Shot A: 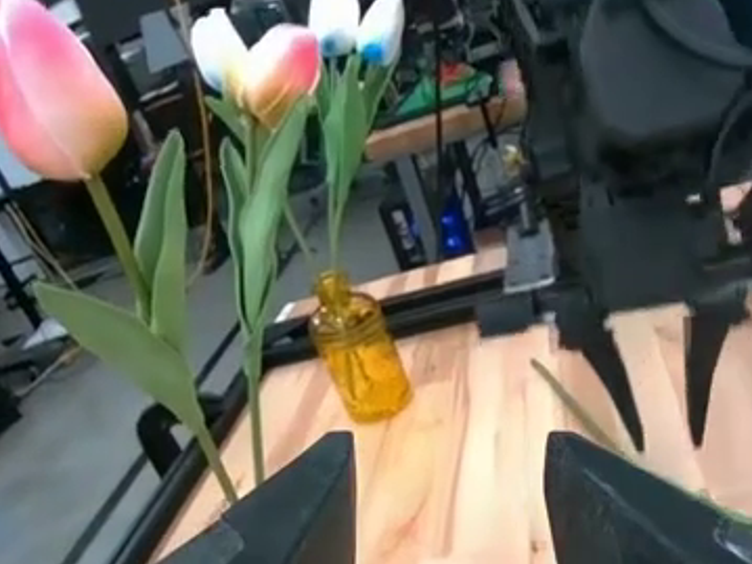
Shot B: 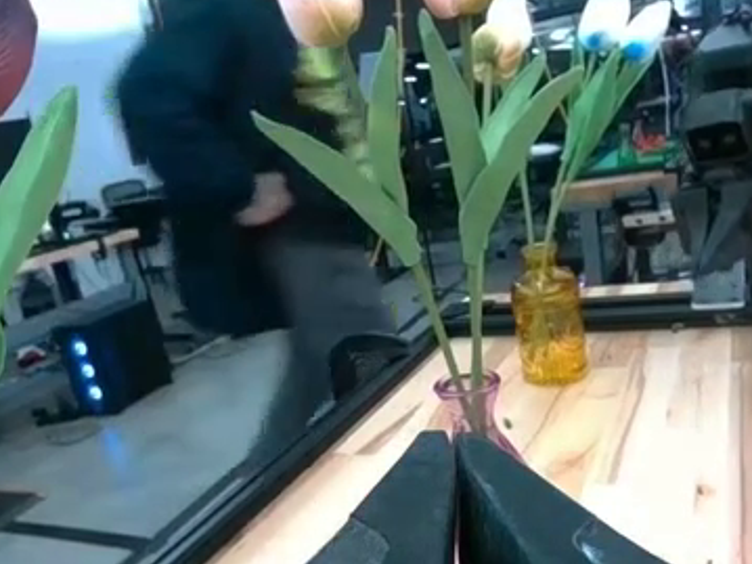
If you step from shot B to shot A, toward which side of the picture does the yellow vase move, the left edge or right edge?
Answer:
Left edge
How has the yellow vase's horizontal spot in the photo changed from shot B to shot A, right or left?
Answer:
Left
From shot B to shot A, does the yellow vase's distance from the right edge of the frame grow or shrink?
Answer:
Grow
